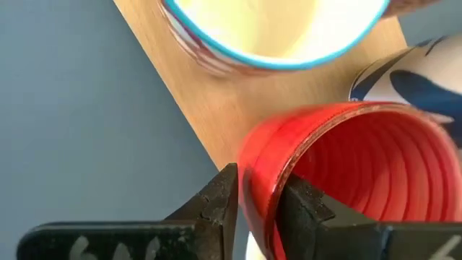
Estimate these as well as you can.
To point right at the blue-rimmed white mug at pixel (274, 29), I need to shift 21 millimetres to the right and 68 millimetres up.
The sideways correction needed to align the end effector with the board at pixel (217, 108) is 22 millimetres to the left.
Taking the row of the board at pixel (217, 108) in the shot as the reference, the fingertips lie below it.
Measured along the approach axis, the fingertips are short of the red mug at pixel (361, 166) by 19 millimetres.
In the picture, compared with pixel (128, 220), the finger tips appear higher.
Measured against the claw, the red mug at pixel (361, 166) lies right.
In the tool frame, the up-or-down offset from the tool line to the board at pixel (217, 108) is 12 millimetres up.
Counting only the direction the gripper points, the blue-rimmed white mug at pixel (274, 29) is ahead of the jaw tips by 94 millimetres.
